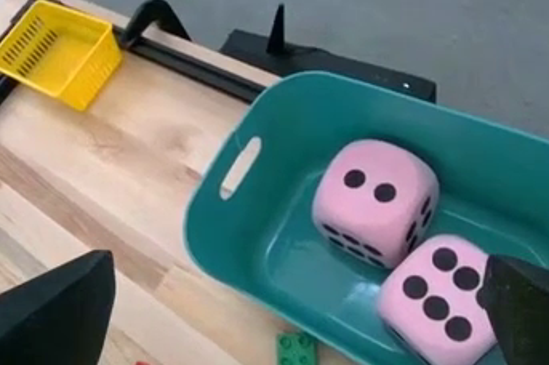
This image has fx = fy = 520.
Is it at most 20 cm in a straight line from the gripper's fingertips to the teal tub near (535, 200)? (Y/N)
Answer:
N
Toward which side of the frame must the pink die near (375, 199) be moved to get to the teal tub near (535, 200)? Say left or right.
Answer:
right
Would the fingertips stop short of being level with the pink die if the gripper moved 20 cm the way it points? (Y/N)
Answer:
Y
